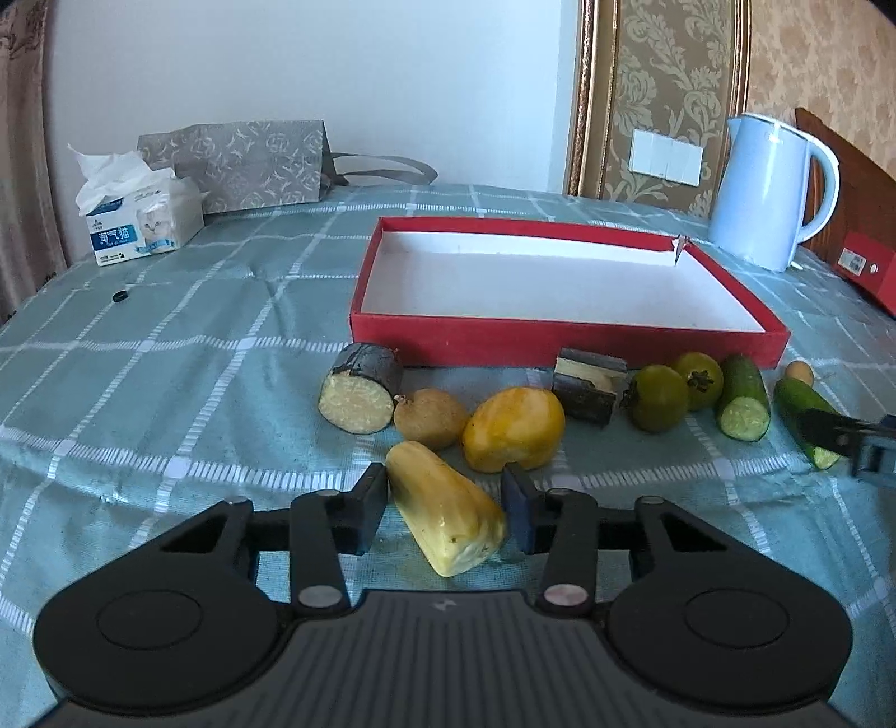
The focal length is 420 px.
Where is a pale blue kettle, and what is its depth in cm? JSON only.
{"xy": [776, 191], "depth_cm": 42.8}
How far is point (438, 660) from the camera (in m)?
0.05
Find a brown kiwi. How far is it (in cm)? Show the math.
Location: (430, 418)
Endpoints: (396, 403), (462, 430)
Apparent size = √((462 - 396)² + (430 - 403)²) = 71 px
True size ≈ 3.2 cm
Depth = focal length × true size / apparent size = 420 × 3.2 / 71 = 18.9 cm
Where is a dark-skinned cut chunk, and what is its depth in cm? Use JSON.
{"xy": [362, 388], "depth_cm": 18.2}
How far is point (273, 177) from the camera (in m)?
0.49
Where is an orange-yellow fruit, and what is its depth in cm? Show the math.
Location: (514, 429)
Endpoints: (461, 434), (564, 424)
Apparent size = √((564 - 461)² + (434 - 424)²) = 103 px
True size ≈ 4.5 cm
Depth = focal length × true size / apparent size = 420 × 4.5 / 103 = 18.3 cm
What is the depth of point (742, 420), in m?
0.19
